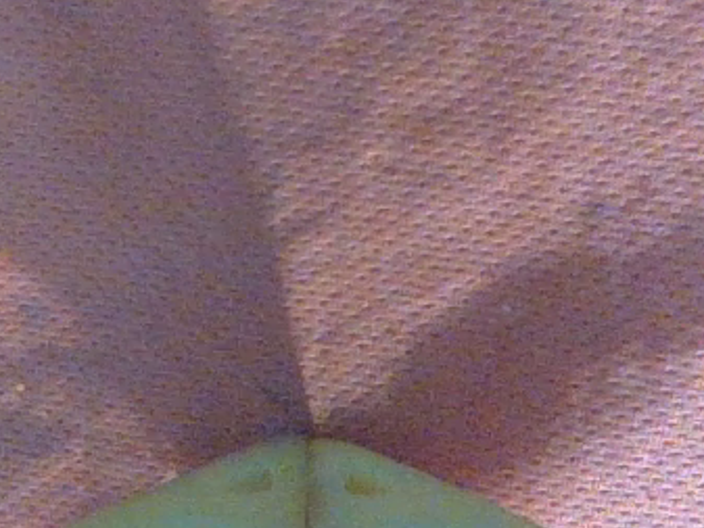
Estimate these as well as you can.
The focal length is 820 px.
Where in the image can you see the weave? (464,3)
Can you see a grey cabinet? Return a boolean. false
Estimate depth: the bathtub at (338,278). I can't tell, because I don't see any bathtub.
